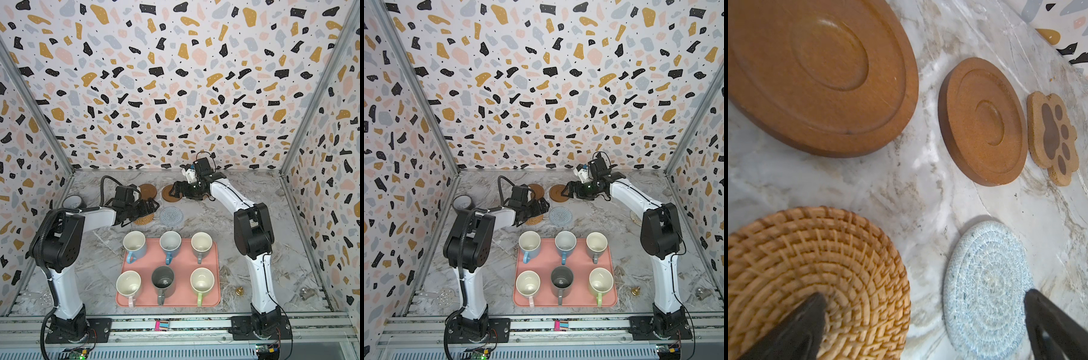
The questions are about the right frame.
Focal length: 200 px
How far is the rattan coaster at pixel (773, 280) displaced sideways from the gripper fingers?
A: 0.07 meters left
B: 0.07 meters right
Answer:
A
